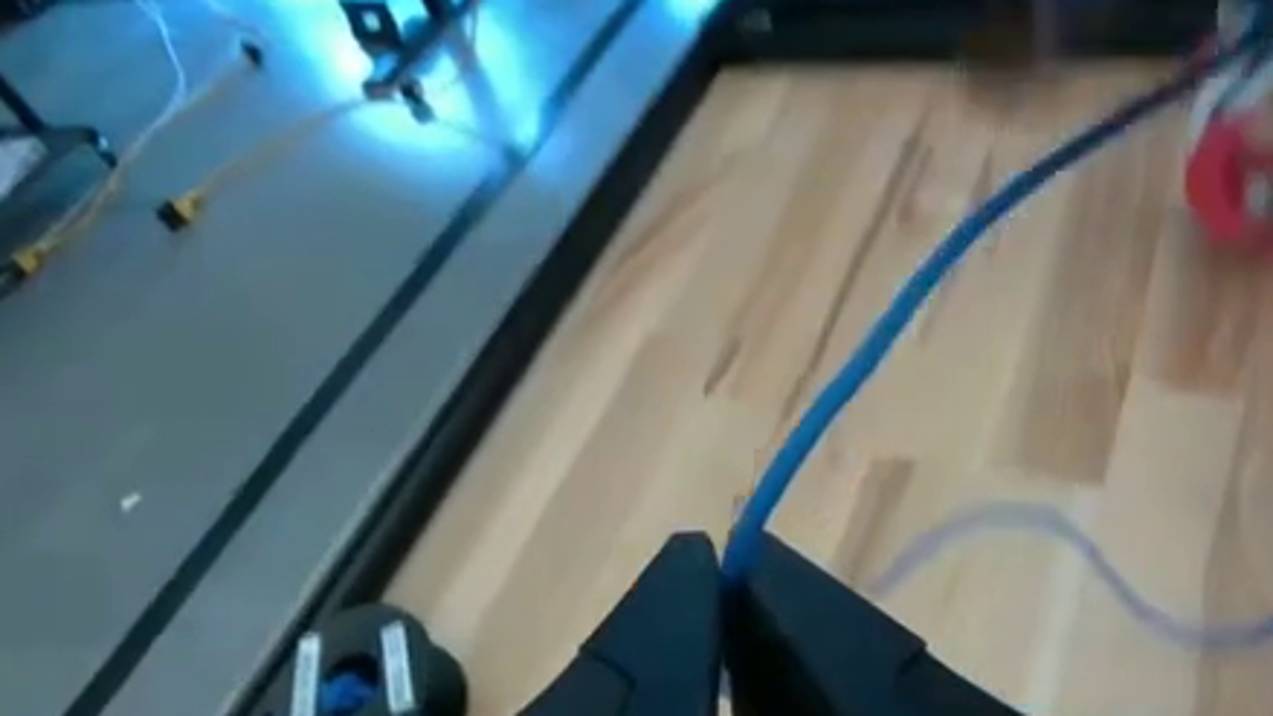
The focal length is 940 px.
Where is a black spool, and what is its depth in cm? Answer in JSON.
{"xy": [372, 644], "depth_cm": 36.1}
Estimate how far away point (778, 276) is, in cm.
47.2
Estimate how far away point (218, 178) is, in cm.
262.5
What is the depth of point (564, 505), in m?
0.421
